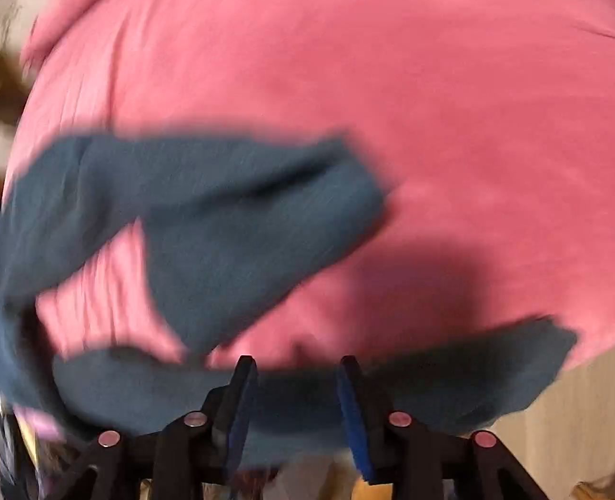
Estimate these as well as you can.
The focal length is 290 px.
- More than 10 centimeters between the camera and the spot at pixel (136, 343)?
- Yes.
